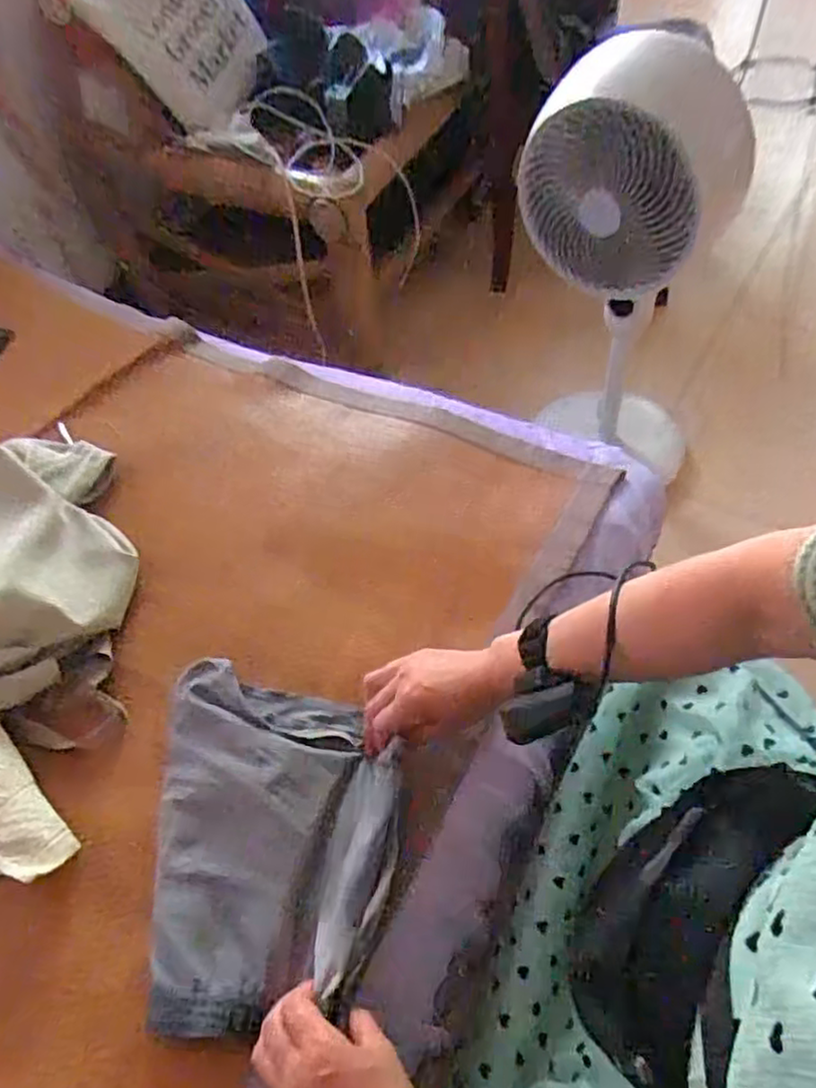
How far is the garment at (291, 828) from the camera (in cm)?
57.6
